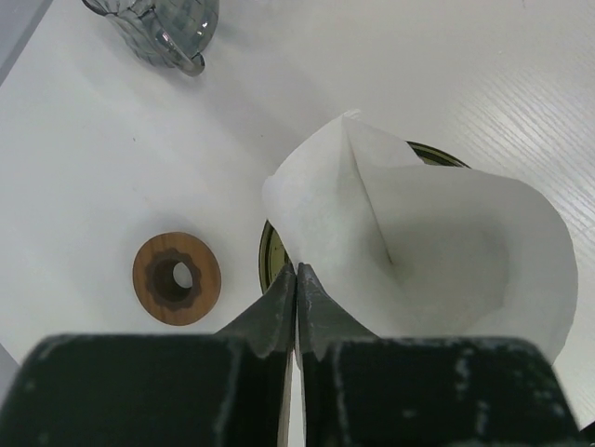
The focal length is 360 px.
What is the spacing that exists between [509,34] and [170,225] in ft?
1.234

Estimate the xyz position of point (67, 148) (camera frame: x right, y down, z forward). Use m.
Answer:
(-0.275, -0.092, 0.425)

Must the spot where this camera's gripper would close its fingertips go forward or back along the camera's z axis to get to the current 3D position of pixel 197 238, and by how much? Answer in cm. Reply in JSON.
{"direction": "forward", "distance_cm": 22.9}

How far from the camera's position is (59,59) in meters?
0.416

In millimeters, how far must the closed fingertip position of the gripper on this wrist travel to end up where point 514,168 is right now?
266

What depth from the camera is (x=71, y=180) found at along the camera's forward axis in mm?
428

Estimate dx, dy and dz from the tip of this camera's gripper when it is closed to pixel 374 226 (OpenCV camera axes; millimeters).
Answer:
(34, -18, 7)

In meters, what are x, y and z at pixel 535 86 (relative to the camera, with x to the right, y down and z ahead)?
(0.203, -0.121, 0.311)

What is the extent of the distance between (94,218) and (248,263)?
0.198 metres

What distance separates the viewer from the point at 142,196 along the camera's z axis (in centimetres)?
40.8

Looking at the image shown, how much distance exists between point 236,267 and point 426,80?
262 millimetres

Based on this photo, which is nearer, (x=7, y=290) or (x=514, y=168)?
(x=514, y=168)

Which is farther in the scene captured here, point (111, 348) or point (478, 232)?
point (478, 232)

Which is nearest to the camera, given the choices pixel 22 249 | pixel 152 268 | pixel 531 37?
pixel 531 37

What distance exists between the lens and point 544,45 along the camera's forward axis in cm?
30.6

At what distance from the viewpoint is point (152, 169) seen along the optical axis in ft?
1.318

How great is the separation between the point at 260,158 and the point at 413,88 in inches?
6.33

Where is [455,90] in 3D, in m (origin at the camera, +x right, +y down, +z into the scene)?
(0.139, -0.122, 0.325)

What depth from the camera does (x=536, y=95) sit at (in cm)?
31.1

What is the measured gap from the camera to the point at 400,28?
1.084 ft

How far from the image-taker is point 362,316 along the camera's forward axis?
148 mm

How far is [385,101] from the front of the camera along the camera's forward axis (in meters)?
0.340

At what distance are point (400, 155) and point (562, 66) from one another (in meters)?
0.273

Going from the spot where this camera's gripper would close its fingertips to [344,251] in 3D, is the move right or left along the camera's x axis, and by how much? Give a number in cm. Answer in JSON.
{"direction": "right", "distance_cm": 2.0}

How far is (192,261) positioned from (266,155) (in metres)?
0.133

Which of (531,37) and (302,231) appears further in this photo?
(531,37)

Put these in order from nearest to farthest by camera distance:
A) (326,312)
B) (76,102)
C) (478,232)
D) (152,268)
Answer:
(326,312), (478,232), (152,268), (76,102)
